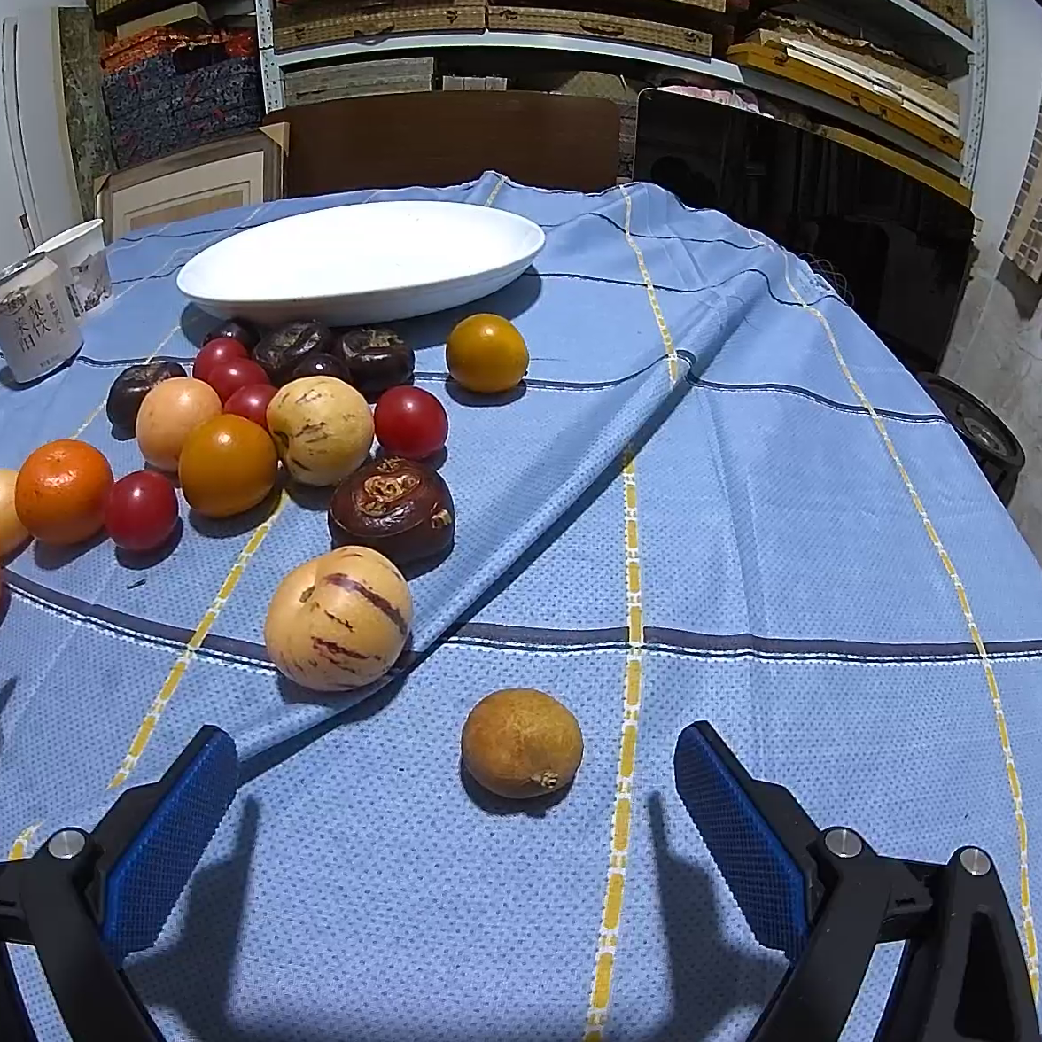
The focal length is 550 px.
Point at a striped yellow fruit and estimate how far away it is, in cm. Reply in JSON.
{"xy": [338, 616], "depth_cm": 12.6}
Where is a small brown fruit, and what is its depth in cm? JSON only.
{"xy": [521, 744], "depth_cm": 11.7}
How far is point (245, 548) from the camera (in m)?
0.19
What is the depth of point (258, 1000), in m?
0.09
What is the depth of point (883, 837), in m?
0.11
